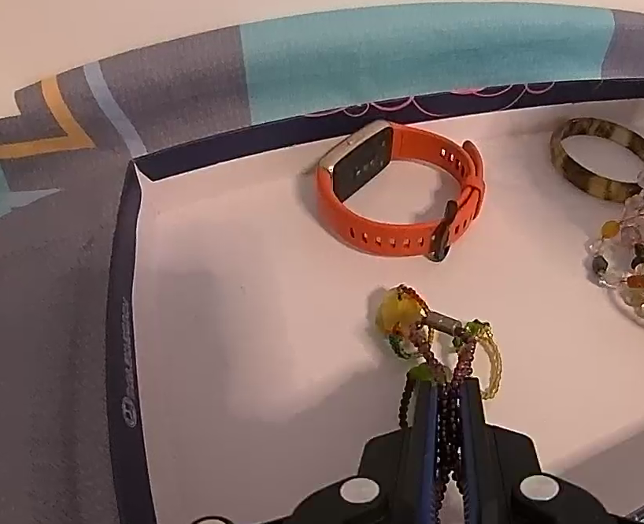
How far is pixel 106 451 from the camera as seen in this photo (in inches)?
5.64

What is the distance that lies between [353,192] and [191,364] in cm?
9.8

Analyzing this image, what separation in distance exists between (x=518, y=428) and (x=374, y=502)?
78 millimetres

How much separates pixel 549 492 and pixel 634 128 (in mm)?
247

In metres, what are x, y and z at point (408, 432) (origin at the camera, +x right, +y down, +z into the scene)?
(0.017, 0.036, 0.097)

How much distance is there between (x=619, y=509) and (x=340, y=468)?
8.5 centimetres

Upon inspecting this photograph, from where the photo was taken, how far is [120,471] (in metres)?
0.11

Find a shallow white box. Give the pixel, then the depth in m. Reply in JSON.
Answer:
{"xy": [219, 316], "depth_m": 0.172}

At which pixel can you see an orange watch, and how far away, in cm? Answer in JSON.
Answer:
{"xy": [399, 198], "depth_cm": 20.3}

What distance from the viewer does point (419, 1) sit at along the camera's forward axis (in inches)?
10.37

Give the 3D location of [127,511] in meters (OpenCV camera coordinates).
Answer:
(-0.052, 0.060, 0.103)

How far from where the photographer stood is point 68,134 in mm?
253

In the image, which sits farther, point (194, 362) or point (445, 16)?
point (445, 16)

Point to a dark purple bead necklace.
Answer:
[448, 442]

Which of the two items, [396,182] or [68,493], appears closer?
[68,493]

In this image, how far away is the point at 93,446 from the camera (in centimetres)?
14.5

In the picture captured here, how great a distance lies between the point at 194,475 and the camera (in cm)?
13.5

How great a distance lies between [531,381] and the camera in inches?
5.63

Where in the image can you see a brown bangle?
(605, 157)

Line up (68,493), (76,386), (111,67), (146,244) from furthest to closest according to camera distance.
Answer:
(111,67)
(146,244)
(76,386)
(68,493)

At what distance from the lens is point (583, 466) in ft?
0.40
